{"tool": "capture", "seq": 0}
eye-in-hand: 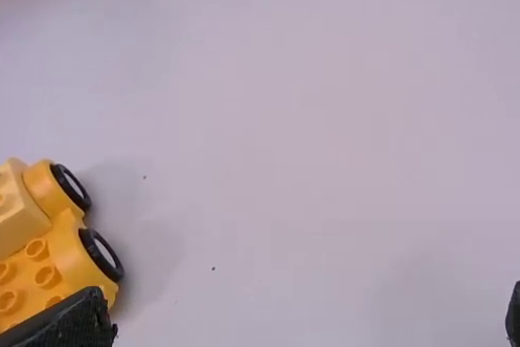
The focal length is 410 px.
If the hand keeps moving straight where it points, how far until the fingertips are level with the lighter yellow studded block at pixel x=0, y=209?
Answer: 2.7 inches
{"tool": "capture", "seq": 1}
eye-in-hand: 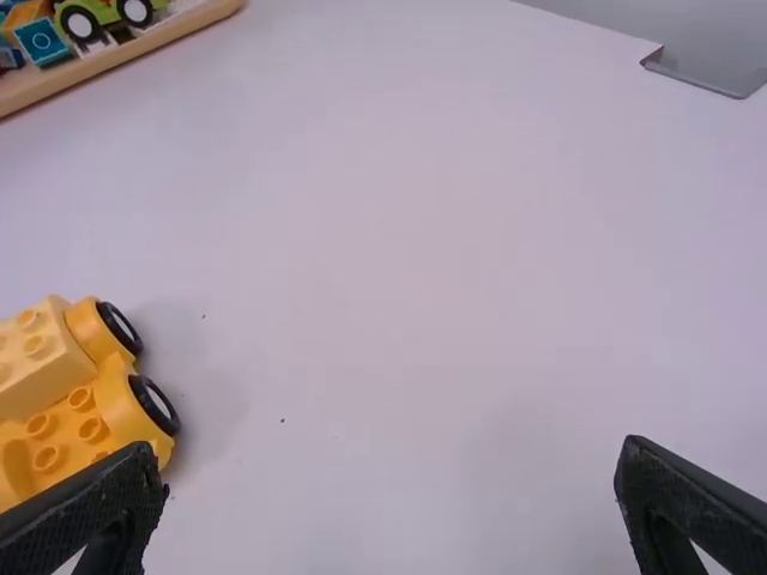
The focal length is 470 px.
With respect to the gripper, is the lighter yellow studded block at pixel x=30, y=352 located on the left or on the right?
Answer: Left
